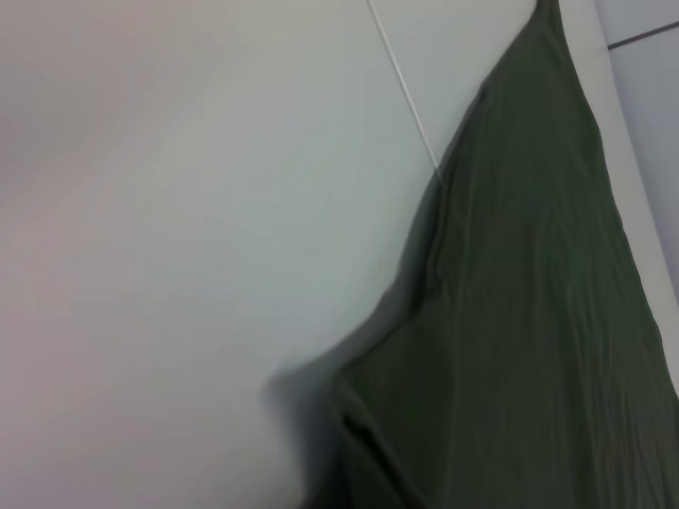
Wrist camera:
Please estimate how far point [673, 211] lies from point [591, 442]. I need it in centimeters.
Answer: 52.7
What's the z-distance of point [653, 475] from the camera? I need it in centimeters.
Answer: 56.4
does point [261, 246] sit further than 50 cm away from the lens
Write 1 for yes and 0 for no.
Answer: 0
How far back from the lens is point [591, 442]? I need it in centimeters.
Answer: 42.6
Any idea how far point [163, 141] is from point [261, 246]? I need it in centimeters.
Answer: 4.4
Measured from the camera, is point [451, 260] farther than point [673, 211]? Write 1 for yes and 0 for no.
Answer: 0
